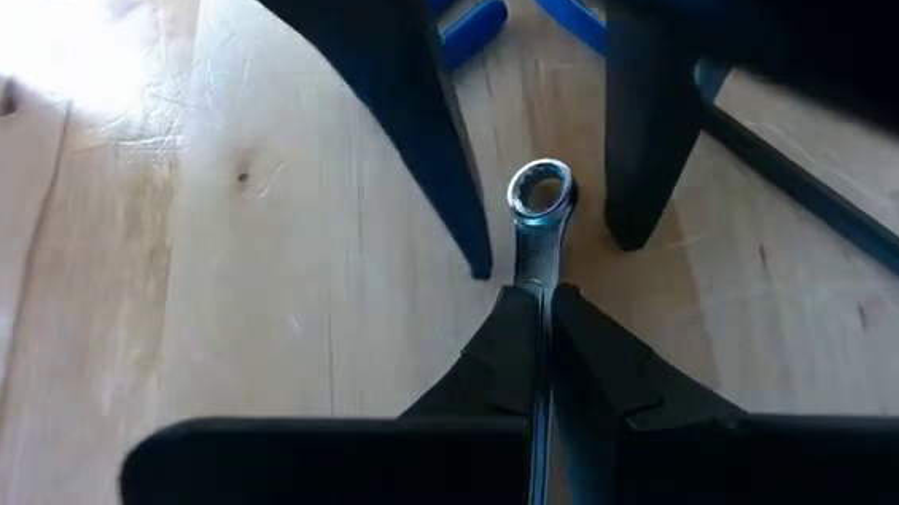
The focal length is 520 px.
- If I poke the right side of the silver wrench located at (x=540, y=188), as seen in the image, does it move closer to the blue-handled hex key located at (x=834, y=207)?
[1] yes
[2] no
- [2] no
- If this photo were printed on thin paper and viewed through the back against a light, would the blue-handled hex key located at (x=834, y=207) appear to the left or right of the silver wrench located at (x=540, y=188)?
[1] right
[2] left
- [2] left
